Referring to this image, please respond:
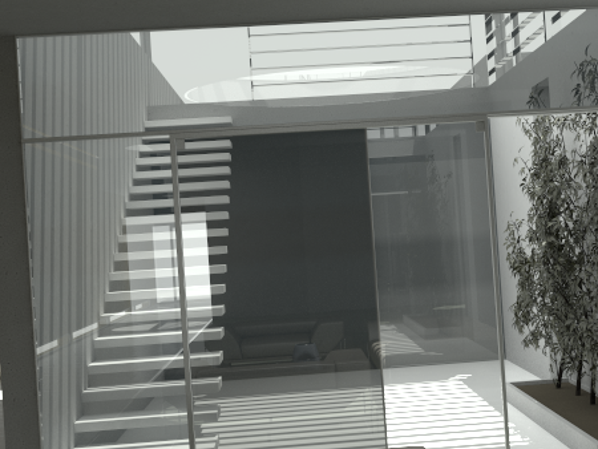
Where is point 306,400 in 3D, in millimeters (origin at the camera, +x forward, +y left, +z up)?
(6615, -44, -985)

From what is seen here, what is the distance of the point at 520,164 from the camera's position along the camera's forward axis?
11292mm

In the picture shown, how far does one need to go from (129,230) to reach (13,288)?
708 millimetres

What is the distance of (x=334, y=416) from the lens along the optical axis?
662 centimetres

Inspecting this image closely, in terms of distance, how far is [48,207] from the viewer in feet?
21.9

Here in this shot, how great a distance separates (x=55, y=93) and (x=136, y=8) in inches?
33.8

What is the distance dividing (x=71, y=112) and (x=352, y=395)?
2229mm

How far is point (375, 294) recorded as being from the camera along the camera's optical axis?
6626 millimetres

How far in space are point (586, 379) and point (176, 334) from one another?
13.0ft

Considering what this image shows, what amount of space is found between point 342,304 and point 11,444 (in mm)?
1978

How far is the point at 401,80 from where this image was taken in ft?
21.9

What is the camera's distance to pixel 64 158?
6666 mm

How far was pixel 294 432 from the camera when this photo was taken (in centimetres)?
661

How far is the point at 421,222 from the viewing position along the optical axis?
6632mm

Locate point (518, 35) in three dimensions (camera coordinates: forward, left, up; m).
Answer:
(6.69, -1.26, 1.09)

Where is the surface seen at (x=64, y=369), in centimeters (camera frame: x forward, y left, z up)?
(665, 129, -81)

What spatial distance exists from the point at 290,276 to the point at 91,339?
1.16 meters

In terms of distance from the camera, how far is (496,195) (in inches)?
501
